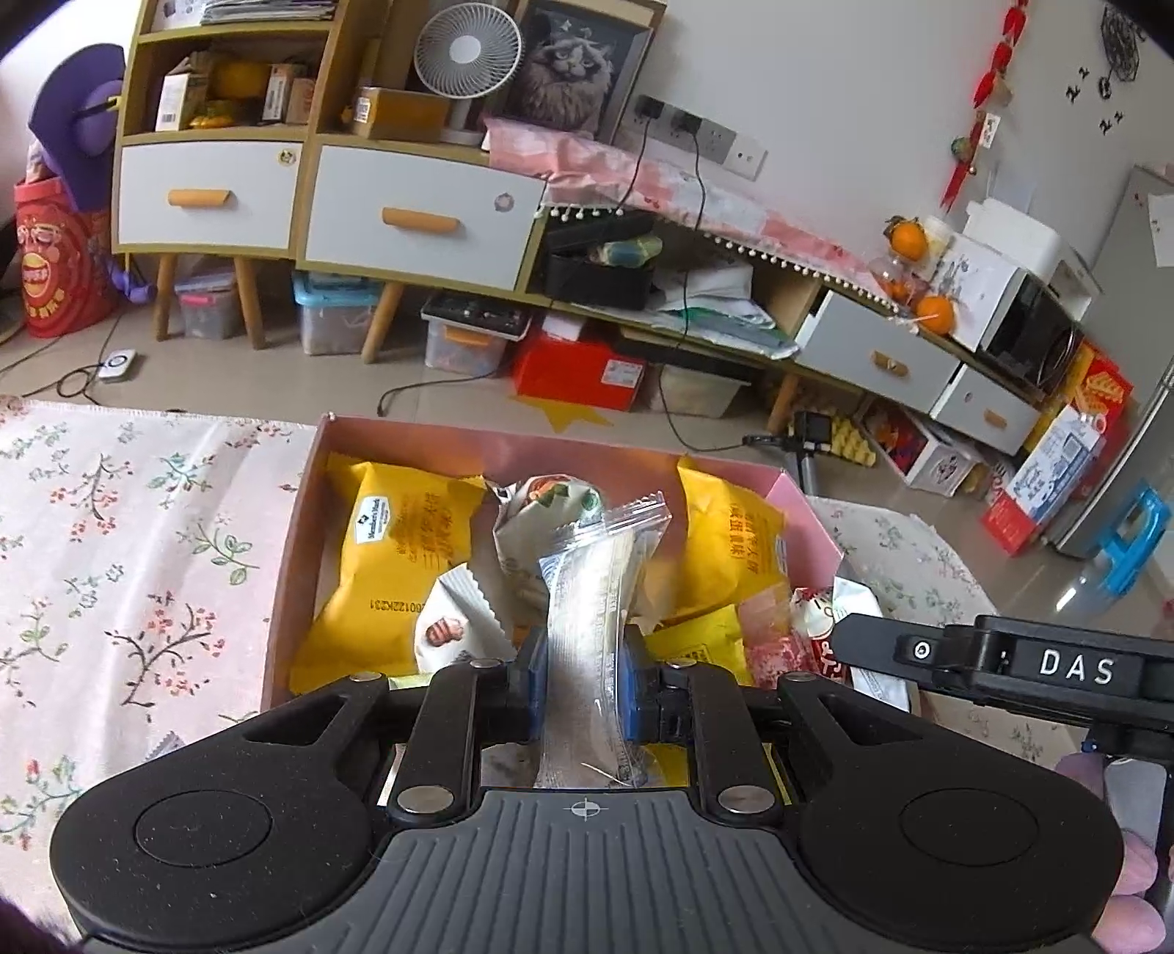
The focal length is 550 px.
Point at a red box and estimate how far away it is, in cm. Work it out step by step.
Location: (579, 368)
Edges: (514, 361), (640, 382)
Apparent span = √((640 - 514)² + (382 - 361)²) = 128 px
Physical span ≈ 24.1 cm
Depth = focal length × physical span / apparent span = 550 × 24.1 / 128 = 103.6 cm
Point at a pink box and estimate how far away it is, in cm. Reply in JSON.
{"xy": [307, 514], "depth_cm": 18.0}
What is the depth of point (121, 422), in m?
0.225
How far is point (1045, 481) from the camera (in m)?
1.141
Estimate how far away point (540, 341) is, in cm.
93.8
